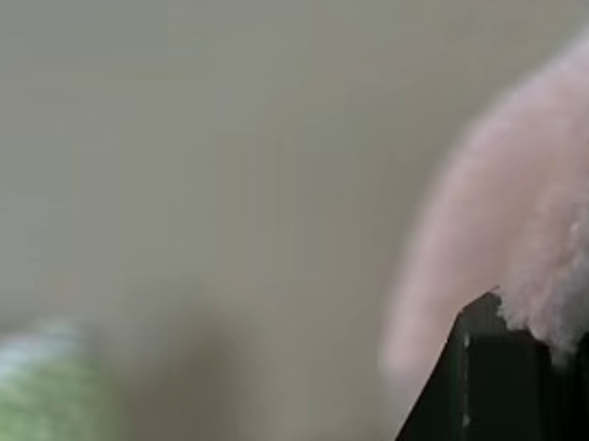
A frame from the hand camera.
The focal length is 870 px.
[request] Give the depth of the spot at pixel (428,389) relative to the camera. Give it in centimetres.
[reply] The spot at pixel (428,389) sits about 7.4 cm away.
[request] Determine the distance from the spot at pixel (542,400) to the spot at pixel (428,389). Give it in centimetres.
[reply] Around 1.0 cm.
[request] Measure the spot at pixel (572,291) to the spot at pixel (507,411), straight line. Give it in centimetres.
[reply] Best guess: 1.4 cm.
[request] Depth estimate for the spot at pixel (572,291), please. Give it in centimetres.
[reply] Depth: 7.5 cm.
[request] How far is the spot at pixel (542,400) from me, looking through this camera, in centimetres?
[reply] It's roughly 6.8 cm from the lens.
